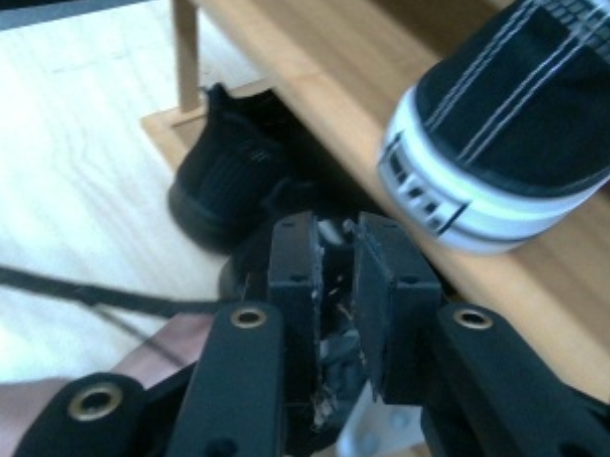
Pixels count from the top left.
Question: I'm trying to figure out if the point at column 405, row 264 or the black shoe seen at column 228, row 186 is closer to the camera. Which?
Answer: point at column 405, row 264

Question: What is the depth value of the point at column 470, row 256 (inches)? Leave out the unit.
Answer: 6.1

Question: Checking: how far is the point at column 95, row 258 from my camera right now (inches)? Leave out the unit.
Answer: 12.9

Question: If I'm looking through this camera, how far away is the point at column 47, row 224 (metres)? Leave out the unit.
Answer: 0.334

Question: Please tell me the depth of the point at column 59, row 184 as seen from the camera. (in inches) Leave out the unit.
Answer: 14.0

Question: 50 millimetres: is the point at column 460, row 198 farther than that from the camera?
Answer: yes

